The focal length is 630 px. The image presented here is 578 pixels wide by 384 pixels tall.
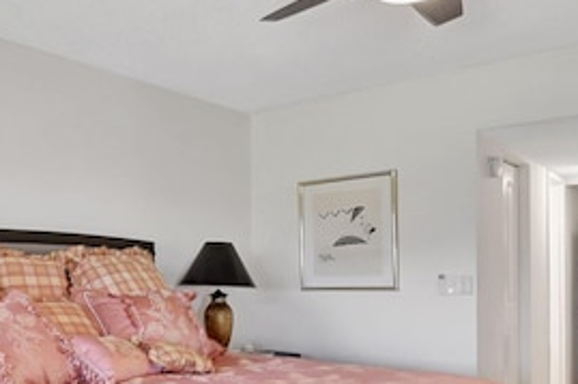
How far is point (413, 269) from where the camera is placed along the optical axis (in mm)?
4020

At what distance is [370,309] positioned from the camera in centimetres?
412

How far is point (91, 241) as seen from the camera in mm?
3241

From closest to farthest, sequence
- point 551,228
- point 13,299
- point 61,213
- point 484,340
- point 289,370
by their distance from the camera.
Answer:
point 13,299, point 289,370, point 61,213, point 484,340, point 551,228

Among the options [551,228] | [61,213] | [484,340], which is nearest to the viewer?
[61,213]

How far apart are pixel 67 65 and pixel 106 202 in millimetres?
771

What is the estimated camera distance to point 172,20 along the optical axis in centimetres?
291

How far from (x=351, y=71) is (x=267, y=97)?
663 millimetres

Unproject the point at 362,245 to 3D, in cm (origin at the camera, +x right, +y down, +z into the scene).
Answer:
(44, 36, 420)

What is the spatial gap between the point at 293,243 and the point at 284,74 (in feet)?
3.98

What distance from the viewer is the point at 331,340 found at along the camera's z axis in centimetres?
422

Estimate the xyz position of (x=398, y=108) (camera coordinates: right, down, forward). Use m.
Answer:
(0.64, -0.50, 4.16)

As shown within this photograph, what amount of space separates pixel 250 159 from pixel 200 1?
6.69 feet

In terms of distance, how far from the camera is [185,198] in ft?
13.2

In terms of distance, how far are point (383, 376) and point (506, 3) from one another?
1.70 metres

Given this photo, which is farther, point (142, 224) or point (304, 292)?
point (304, 292)

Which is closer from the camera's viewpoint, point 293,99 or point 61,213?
point 61,213

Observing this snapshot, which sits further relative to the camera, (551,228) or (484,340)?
(551,228)

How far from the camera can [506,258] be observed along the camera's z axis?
4.82 m

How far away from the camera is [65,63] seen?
10.8 feet

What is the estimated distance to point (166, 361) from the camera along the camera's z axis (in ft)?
7.84

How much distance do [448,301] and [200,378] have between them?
6.50ft

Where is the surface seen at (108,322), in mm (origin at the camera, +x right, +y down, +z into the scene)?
(-764, 555, 2531)
